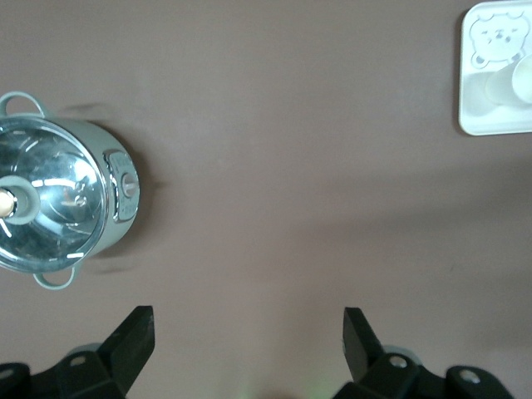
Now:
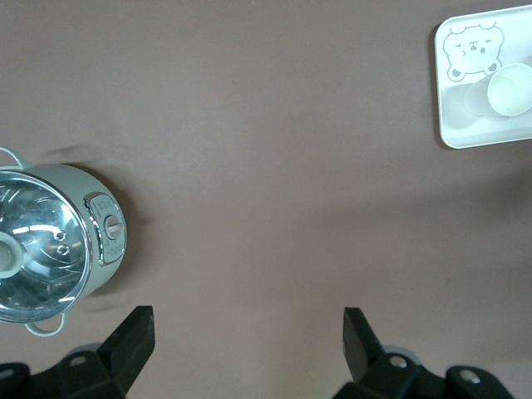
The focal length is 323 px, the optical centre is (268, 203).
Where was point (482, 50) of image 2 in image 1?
[507, 39]
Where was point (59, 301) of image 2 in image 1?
[67, 257]
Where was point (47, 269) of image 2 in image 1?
[57, 226]
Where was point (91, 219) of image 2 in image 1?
[110, 175]
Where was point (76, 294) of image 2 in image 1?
[86, 250]
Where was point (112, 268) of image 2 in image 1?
[124, 228]
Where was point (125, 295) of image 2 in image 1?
[132, 259]
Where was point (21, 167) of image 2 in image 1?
[42, 115]
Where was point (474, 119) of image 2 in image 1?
[493, 107]
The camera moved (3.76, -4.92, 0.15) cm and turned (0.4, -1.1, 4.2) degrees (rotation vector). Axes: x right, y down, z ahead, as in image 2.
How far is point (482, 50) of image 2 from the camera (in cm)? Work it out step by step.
Same point in image 1: (507, 39)
Lens distortion: small
Without the rotation = (507, 39) rotated by (-0.4, 1.1, -4.2) degrees = (503, 22)
Disparity in y = 22 - 50 = -28 px
Pixels from centre = 22 - 203 = -181 px
Depth = (focal length × move down - pixels from centre × move ahead) / disparity = (323 × (-4.92) - (-181) × 0.15) / (-28) = (-1589.16 - (-27.15)) / (-28) = -1562.01 / (-28) = 55.8 cm
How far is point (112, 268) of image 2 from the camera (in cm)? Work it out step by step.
Same point in image 1: (124, 228)
Lens distortion: small
Without the rotation = (124, 228) rotated by (-0.4, 1.1, -4.2) degrees = (134, 240)
Disparity in y = 240 - 268 = -28 px
Pixels from centre = 240 - 203 = 37 px
Depth = (focal length × move down - pixels from centre × move ahead) / disparity = (323 × (-4.92) - 37 × 0.15) / (-28) = (-1589.16 - 5.55) / (-28) = -1594.71 / (-28) = 57.0 cm
